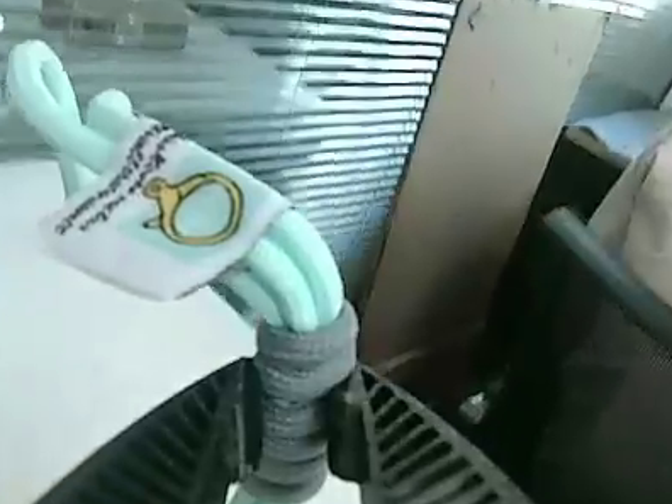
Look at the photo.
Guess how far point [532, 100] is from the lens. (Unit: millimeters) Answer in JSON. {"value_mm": 1295}
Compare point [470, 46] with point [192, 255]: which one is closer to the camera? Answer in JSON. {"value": "point [192, 255]"}
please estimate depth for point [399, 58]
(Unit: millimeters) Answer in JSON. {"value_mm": 1073}
